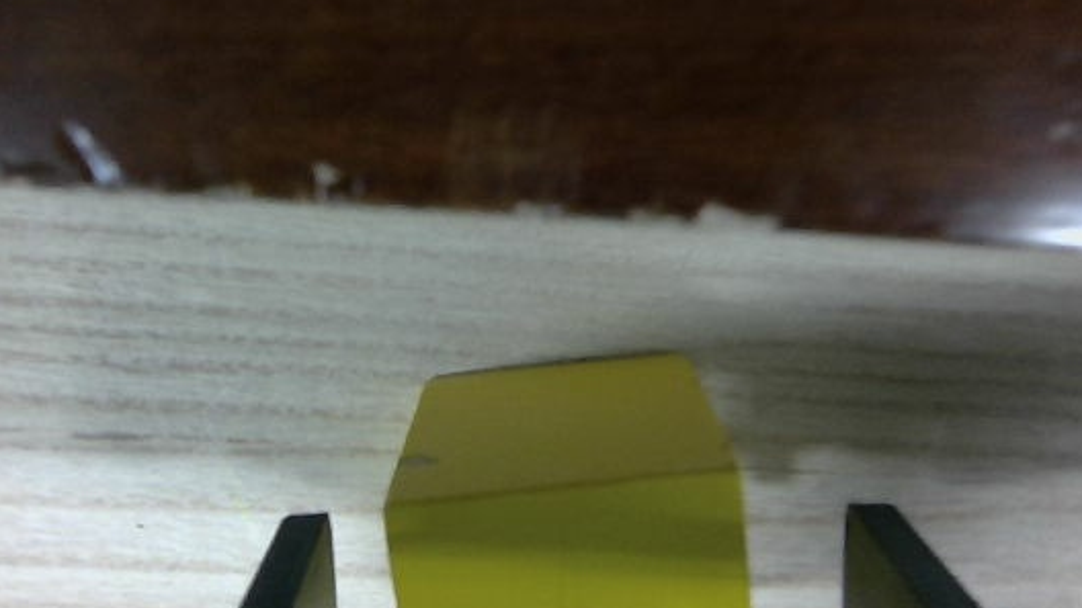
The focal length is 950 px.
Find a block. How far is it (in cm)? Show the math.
Pixel: (566, 518)
Edge pixels: (389, 544), (743, 518)
Size in pixels = sqrt((743 - 389)^2 + (544 - 518)^2) = 355 px
Actual size ≈ 4.8 cm
Distance from the camera = focal length * actual size / size in pixels = 950 * 4.8 / 355 = 12.8 cm
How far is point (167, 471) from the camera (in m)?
0.182
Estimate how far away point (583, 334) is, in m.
0.177
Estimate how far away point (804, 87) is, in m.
0.083
